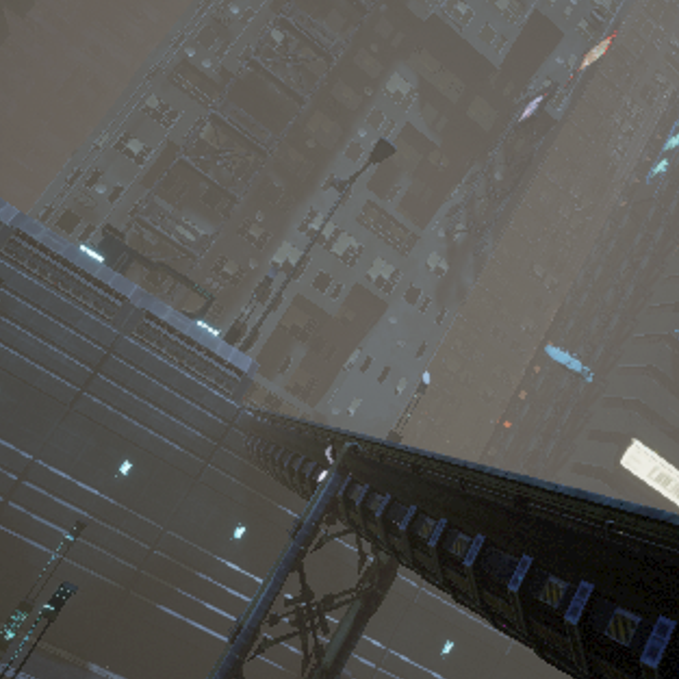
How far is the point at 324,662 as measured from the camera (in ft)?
61.8

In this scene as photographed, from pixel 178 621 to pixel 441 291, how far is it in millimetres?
29150

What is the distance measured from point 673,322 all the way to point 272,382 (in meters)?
31.8

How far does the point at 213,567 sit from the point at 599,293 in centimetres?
4648

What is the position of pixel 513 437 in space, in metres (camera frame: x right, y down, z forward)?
(15.26, 8.56, 59.85)

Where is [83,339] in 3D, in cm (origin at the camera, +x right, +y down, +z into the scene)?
(-1051, 2, 2933)

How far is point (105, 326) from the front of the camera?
2960cm

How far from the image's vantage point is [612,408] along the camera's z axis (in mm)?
53646

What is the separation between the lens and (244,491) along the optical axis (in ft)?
102

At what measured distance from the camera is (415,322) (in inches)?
1945

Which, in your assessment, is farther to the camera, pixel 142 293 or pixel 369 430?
pixel 369 430

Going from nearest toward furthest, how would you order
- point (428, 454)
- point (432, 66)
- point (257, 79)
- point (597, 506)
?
1. point (597, 506)
2. point (428, 454)
3. point (257, 79)
4. point (432, 66)

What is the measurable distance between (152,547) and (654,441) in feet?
128

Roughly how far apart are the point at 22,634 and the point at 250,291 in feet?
79.3

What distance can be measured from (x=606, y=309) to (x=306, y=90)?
34.7 meters

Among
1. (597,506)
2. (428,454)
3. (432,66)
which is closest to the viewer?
(597,506)

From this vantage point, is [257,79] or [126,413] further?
[257,79]

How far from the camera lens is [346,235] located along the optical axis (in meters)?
48.2

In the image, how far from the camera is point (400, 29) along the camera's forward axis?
1970 inches

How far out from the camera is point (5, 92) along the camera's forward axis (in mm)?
69627

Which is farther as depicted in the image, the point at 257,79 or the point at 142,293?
the point at 257,79

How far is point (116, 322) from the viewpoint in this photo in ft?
98.6

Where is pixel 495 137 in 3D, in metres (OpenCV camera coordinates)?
(11.91, -15.25, 52.05)
